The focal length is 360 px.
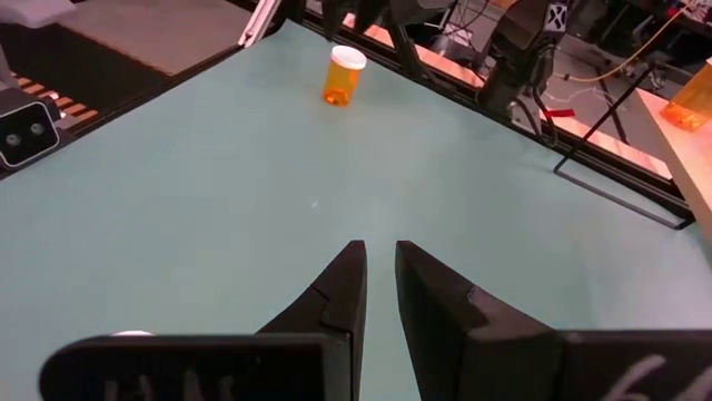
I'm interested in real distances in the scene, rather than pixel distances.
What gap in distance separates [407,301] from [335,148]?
13.73 inches

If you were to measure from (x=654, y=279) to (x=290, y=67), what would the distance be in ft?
1.784

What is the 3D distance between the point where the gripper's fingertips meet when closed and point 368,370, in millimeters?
191

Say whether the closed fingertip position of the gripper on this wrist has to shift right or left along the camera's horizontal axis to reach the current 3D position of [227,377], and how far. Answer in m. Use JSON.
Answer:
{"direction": "left", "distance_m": 0.023}

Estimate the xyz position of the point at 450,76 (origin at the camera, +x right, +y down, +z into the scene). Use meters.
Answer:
(0.163, -0.209, 0.619)

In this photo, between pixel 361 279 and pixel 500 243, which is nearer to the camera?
pixel 361 279

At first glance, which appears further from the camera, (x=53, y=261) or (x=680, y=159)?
(x=680, y=159)

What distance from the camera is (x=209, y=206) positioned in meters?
0.324

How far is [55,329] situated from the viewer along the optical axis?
0.228m

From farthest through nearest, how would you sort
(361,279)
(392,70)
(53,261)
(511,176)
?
1. (392,70)
2. (511,176)
3. (53,261)
4. (361,279)

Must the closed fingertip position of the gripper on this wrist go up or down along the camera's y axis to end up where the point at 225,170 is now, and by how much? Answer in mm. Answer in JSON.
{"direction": "up", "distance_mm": 46}

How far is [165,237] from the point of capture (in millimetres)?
292

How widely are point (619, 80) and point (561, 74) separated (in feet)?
2.876

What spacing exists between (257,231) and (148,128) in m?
0.163

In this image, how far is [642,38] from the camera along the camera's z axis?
3523 mm

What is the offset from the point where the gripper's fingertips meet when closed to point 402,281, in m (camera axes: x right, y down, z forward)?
(0.003, 0.004, -0.009)

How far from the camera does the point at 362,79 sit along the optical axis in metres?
0.559

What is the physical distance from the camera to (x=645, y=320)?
1.256 feet

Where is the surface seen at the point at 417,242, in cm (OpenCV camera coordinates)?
(6.3, 4.3, 36.7)

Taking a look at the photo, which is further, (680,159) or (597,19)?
(597,19)

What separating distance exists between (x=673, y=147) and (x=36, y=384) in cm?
52.7

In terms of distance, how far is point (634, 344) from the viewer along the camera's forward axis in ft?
0.118

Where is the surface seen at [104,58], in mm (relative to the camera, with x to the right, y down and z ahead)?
(-1245, -698, 1790)

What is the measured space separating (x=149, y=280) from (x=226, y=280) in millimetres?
54

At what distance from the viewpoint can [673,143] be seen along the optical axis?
1.141ft

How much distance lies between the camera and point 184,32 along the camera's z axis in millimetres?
2163

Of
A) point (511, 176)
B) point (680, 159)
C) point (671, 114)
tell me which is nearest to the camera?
point (680, 159)
